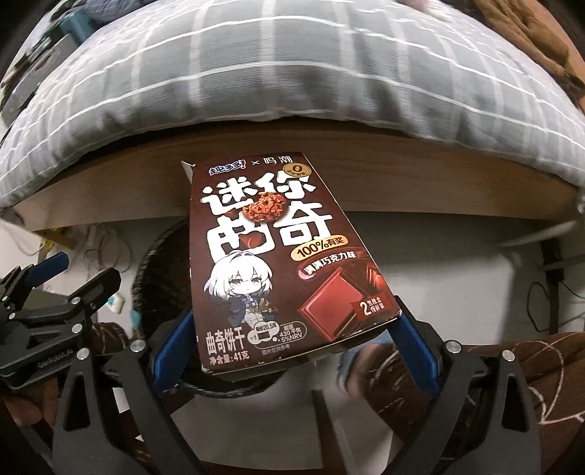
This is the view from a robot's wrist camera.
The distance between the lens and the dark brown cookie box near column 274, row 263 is 4 in.
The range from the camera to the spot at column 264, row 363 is 3 in.
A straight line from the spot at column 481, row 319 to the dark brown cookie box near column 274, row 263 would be 29 in long.
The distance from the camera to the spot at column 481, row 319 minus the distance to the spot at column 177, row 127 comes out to 13 in.
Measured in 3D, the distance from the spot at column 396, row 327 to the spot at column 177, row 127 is 9 in.
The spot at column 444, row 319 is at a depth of 20 in.
